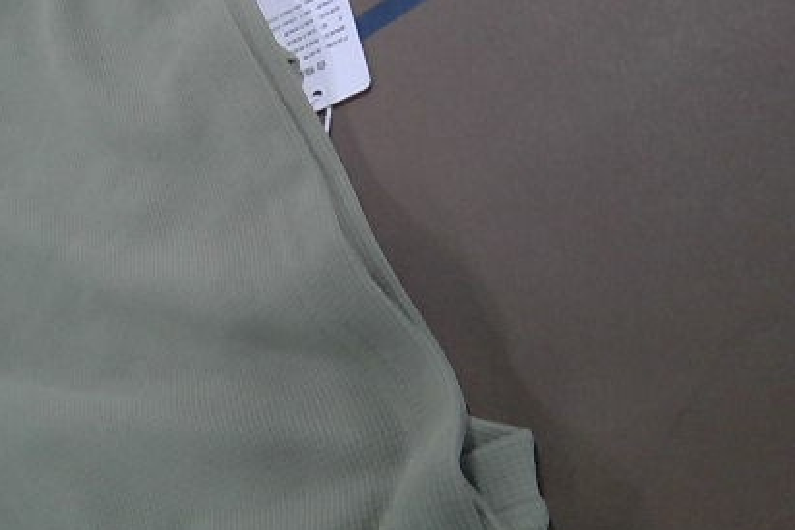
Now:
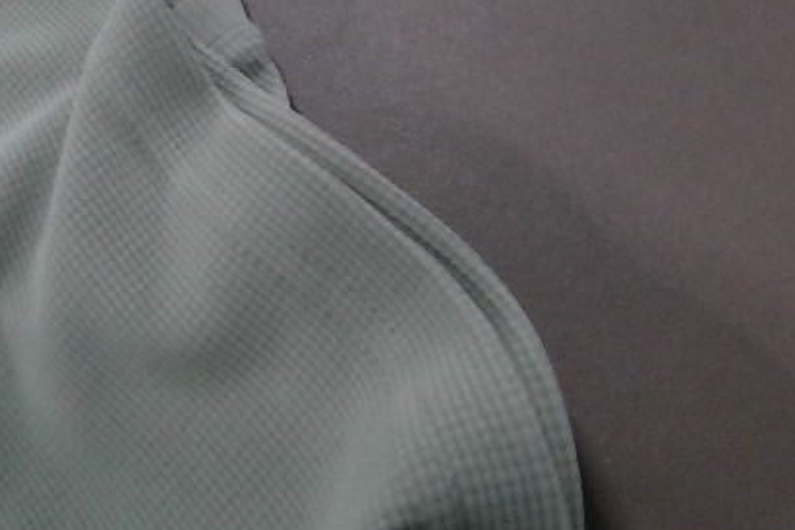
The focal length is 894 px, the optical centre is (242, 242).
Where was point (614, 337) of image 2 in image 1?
out of view
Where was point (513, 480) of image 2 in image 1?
out of view
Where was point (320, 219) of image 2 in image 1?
out of view
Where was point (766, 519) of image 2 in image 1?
out of view
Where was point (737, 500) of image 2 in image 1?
out of view
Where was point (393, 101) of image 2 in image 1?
out of view
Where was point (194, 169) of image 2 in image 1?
out of view
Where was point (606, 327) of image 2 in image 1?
out of view
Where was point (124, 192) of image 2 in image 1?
out of view
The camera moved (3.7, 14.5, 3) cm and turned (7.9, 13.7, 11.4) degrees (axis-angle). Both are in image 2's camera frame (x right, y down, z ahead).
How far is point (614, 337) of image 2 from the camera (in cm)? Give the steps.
Same point in image 1: out of view, so can't triangulate
Depth: about 16.7 cm
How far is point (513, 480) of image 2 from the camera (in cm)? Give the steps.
Same point in image 1: out of view, so can't triangulate
Depth: about 14.8 cm
